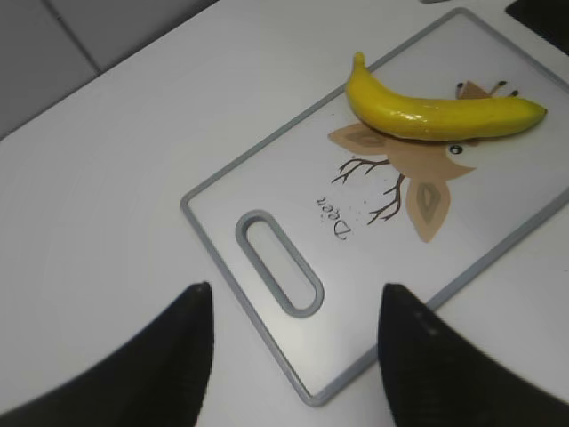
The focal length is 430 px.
how far away is point x=196, y=275 from the camera in this shot
Options: 794 millimeters | 409 millimeters
Answer:
409 millimeters
What's the depth of point x=31, y=370 in this frame?
Options: 400 millimeters | 196 millimeters
Answer:
400 millimeters
Which is at less depth: point x=386, y=164 or point x=443, y=399?
Options: point x=386, y=164 | point x=443, y=399
Answer:
point x=443, y=399
Which one is closer to the lens, point x=467, y=149 or point x=422, y=406, in this image?
Options: point x=422, y=406 | point x=467, y=149
Answer:
point x=422, y=406
Range to point x=317, y=395?
Options: 222 millimeters | 345 millimeters
Answer:
345 millimeters
